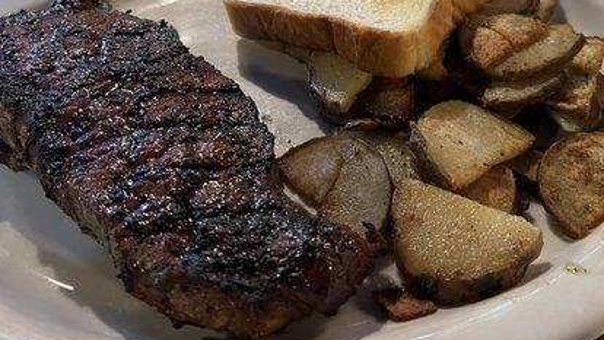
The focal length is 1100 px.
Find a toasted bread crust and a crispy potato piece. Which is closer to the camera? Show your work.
Toasted bread crust: at (368, 37), depth ≈ 51.3 cm
Crispy potato piece: at (458, 244), depth ≈ 43.6 cm
Comparison: 43.6 < 51.3
Closer to the camera: crispy potato piece
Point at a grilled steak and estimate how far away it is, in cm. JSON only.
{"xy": [151, 164], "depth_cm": 43.4}
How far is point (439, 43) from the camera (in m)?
0.532
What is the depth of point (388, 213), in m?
0.456
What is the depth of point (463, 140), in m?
0.473
